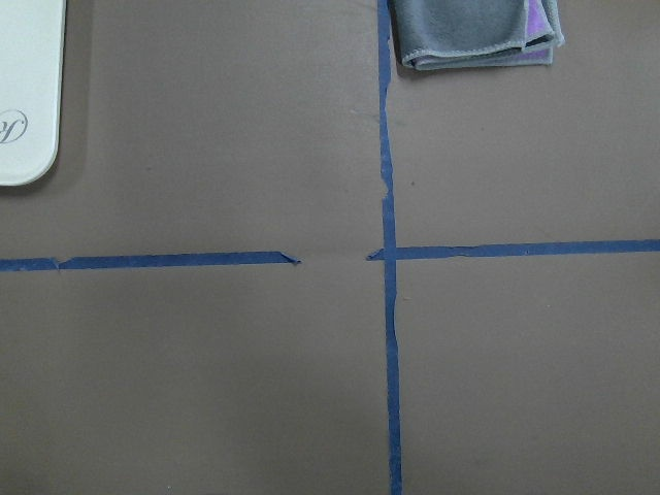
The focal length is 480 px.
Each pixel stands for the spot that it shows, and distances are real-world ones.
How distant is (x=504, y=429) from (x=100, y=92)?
432 millimetres

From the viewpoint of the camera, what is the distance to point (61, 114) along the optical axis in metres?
0.390

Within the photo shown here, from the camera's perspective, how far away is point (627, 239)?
1.306ft

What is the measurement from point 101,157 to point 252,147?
4.84 inches

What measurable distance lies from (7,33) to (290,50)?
0.233 meters

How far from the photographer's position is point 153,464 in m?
0.382

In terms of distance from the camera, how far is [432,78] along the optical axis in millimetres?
399

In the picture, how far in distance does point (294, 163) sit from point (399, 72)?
4.58 inches

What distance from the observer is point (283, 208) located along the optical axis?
0.392 m

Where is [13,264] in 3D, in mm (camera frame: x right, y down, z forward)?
(-257, 15, 385)

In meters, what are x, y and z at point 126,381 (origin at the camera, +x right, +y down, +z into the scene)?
(-0.165, 0.109, 0.384)

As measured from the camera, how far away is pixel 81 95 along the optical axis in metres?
0.391

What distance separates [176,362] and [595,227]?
363mm

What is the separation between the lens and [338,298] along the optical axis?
0.391 meters

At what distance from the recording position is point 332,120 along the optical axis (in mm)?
395

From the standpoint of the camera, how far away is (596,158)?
0.400m

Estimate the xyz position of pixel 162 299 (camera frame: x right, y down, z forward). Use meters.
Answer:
(-0.137, 0.044, 0.387)

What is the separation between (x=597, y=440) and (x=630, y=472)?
0.038m
